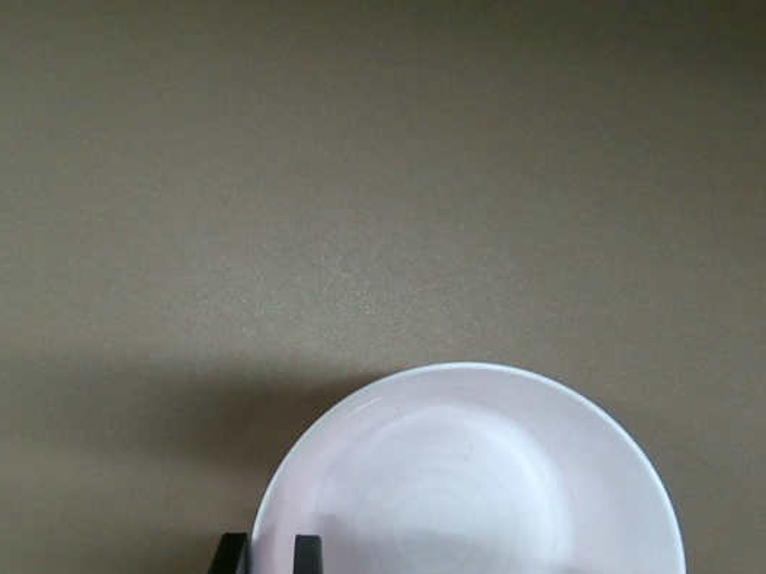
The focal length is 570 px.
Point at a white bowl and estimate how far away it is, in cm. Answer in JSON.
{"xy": [470, 493], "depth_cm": 18.1}
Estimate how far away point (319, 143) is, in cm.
19.5
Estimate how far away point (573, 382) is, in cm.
19.4
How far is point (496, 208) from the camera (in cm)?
19.4
